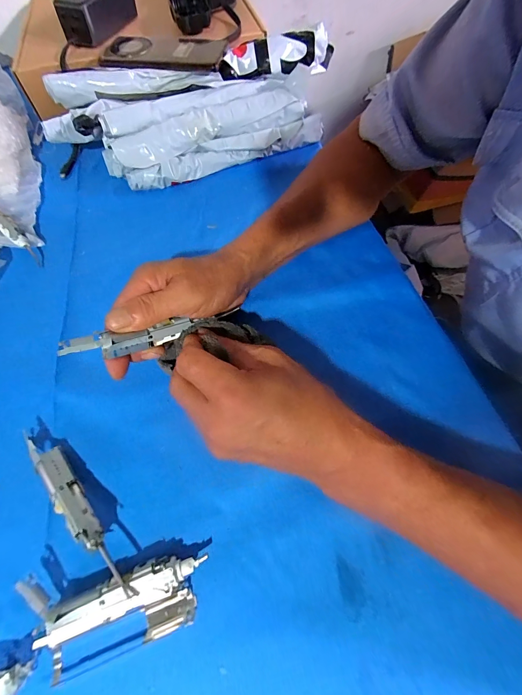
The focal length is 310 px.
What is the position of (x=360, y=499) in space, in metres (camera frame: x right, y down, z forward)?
(0.060, 0.090, 0.222)

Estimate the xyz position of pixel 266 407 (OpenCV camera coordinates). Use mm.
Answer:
(1, 31, 195)

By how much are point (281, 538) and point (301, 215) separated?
26.9 centimetres

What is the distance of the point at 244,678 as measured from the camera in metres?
0.229

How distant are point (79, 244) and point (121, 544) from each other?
11.92 inches

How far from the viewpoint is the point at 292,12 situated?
54.4 centimetres

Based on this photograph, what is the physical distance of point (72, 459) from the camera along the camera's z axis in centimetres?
26.4

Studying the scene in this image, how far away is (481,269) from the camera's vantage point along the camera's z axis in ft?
1.028

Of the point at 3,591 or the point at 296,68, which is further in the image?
the point at 296,68

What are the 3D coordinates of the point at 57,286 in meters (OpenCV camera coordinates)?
(-0.227, -0.072, 0.317)

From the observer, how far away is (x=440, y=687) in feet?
0.765

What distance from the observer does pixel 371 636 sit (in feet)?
0.786

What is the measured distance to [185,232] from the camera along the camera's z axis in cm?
34.8

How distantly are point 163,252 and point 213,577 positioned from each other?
29.2 cm

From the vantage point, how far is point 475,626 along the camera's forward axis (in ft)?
0.793

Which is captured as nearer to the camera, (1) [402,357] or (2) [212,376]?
(2) [212,376]

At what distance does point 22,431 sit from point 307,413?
24.7 cm

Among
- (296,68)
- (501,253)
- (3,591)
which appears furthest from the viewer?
(296,68)

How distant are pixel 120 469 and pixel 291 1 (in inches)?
33.84

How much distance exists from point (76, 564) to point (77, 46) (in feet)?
1.988

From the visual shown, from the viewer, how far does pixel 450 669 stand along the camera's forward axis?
236 millimetres

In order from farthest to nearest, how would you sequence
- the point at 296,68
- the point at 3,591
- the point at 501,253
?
1. the point at 296,68
2. the point at 501,253
3. the point at 3,591

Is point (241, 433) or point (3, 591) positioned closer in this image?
point (241, 433)
